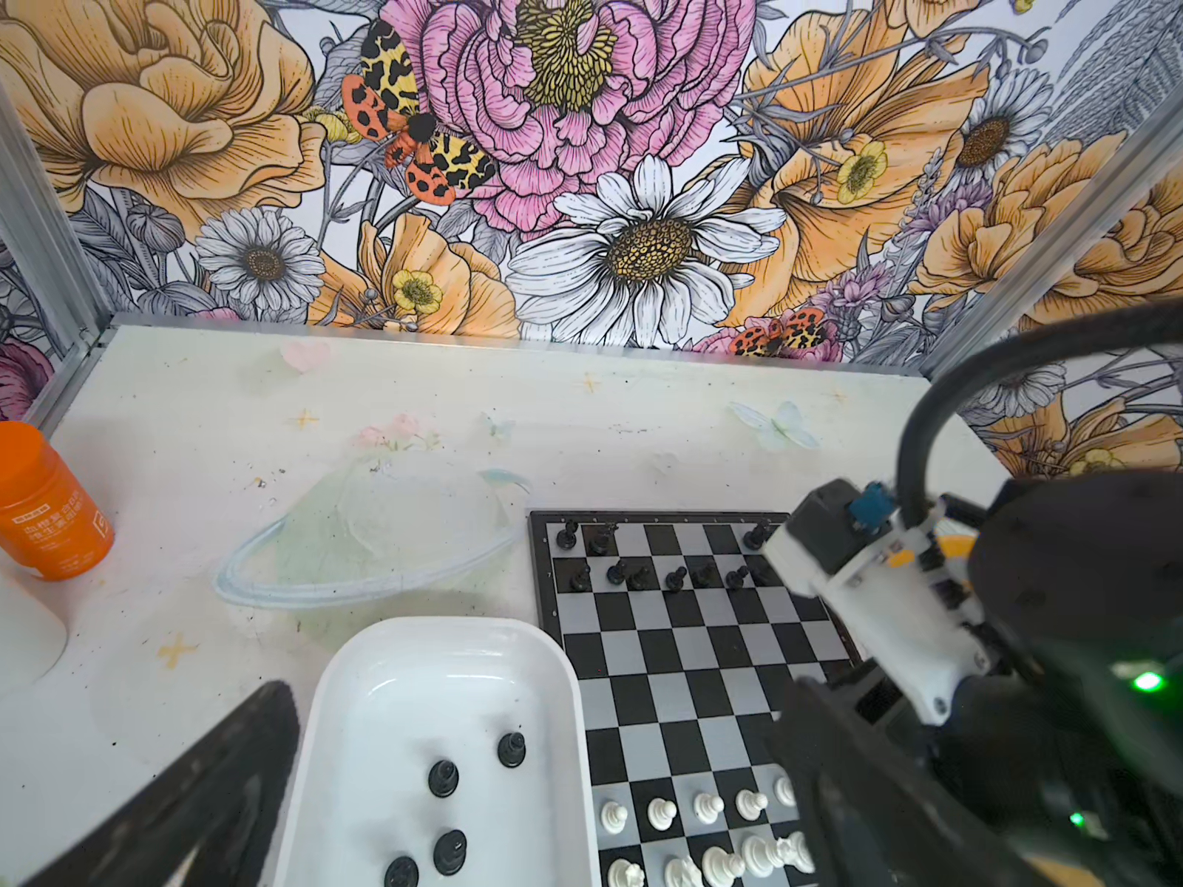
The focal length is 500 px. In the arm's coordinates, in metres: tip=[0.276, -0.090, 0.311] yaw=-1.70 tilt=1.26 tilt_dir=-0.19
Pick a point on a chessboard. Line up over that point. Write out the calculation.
Chessboard: at (685, 660)
Going straight down, the gripper lands at: (443, 886)
Gap right in the image ≈ 0.177 m
Gap up in the image ≈ 0.129 m
Image right, in the arm's axes = (cos(yaw), sin(yaw)) = (cos(-1.70), sin(-1.70)) = (-0.129, -0.992)
Image up, in the arm's axes = (-sin(yaw), cos(yaw)) = (0.992, -0.129)
Move = gap right * image right + gap up * image up = 0.177 * (-0.129, -0.992) + 0.129 * (0.992, -0.129) = (0.105, -0.192) m
New position = tip + move = (0.276, -0.090) + (0.105, -0.192) = (0.381, -0.282) m
Length of the move = sqrt(0.105^2 + (-0.192)^2) = 0.219 m
Lined up before the move (within 0.02 m)? 0.219 >= 0.02, so no
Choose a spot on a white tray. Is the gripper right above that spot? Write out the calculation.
White tray: at (434, 685)
Going straight down, the gripper lands at: (443, 886)
Gap right in the image ≈ -0.021 m
Gap up in the image ≈ 0.104 m
Image right, in the arm's axes = (cos(yaw), sin(yaw)) = (cos(-1.70), sin(-1.70)) = (-0.129, -0.992)
Image up, in the arm's axes = (-sin(yaw), cos(yaw)) = (0.992, -0.129)
Move = gap right * image right + gap up * image up = -0.021 * (-0.129, -0.992) + 0.104 * (0.992, -0.129) = (0.106, 0.007) m
New position = tip + move = (0.276, -0.090) + (0.106, 0.007) = (0.382, -0.083) m
Length of the move = sqrt(0.106^2 + 0.007^2) = 0.106 m
Lined up (within 0.02 m)? 0.106 >= 0.02, so no
